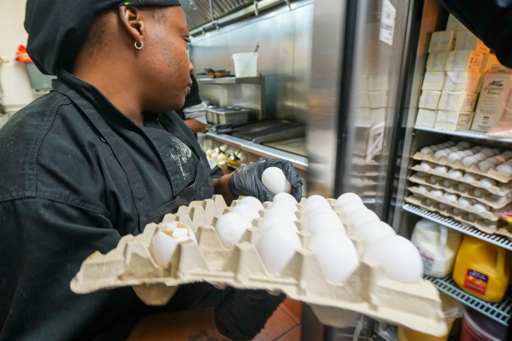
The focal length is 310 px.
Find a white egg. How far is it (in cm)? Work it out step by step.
Pixel: (397, 259)
Opposite edges: (372, 243), (421, 275)
Size in pixels = √((421 - 372)² + (275 - 243)²) = 59 px
Real size ≈ 5.0 cm
Distance = focal length × real size / size in pixels = 310 × 5.0 / 59 = 26.3 cm
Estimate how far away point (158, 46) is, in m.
0.356
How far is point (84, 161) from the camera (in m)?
0.306
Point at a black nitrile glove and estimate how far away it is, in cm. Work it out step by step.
Pixel: (254, 183)
Opposite edges: (228, 181), (300, 178)
Size in pixels = √((300 - 228)² + (181 - 178)²) = 72 px
Real size ≈ 11.1 cm
Distance = focal length × real size / size in pixels = 310 × 11.1 / 72 = 47.8 cm
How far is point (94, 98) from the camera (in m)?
0.338
